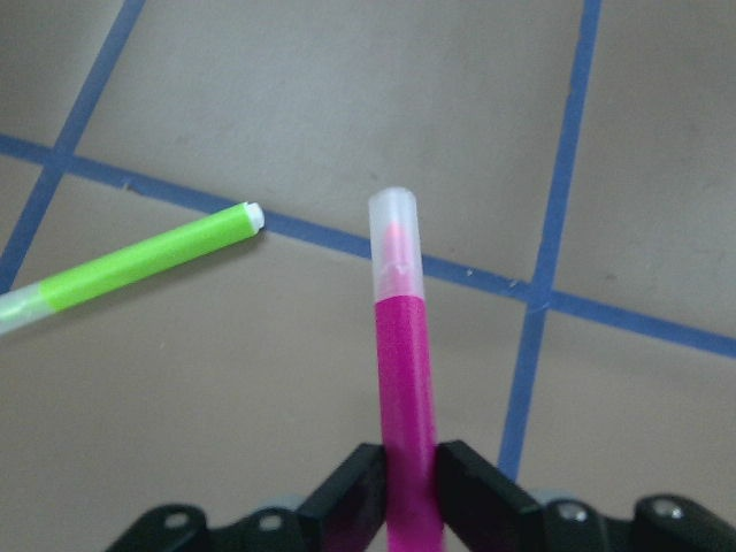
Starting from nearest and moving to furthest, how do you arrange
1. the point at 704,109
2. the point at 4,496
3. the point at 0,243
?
1. the point at 4,496
2. the point at 0,243
3. the point at 704,109

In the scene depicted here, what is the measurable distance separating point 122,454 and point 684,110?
0.328 m

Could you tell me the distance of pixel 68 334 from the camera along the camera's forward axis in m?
0.236

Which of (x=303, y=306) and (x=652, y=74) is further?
(x=652, y=74)

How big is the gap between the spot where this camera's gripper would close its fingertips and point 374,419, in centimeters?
7.6

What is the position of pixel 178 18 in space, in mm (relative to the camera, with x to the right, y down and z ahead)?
(-102, -136, 283)

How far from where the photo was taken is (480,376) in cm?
24.4

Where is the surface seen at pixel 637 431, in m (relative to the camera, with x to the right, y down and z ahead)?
(0.122, 0.071, 0.243)

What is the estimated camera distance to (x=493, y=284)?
0.256 metres

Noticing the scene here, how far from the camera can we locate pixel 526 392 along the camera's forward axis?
24.4 centimetres

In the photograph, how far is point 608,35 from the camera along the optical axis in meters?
0.301

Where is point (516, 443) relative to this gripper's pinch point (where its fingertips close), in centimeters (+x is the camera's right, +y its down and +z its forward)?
(5.3, 1.7, 7.7)

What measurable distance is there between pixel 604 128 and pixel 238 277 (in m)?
0.205

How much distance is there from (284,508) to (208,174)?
0.191m

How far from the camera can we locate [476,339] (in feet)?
0.815

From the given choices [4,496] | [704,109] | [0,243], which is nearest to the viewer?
[4,496]

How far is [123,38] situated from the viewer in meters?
0.277

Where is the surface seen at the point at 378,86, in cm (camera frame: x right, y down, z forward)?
(0.4, -9.9, 28.1)

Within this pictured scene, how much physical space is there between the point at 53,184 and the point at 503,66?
9.29 inches

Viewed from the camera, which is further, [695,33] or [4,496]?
[695,33]

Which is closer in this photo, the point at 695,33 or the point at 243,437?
the point at 243,437

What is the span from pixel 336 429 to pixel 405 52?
19.8 centimetres

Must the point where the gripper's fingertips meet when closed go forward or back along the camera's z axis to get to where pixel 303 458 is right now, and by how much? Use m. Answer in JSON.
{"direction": "forward", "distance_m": 0.068}

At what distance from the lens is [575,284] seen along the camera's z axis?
25.9cm

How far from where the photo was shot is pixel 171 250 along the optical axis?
23.6 centimetres

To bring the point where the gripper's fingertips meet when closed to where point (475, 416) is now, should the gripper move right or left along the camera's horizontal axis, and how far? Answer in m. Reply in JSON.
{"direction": "right", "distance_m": 0.035}

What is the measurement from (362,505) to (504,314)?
148 mm
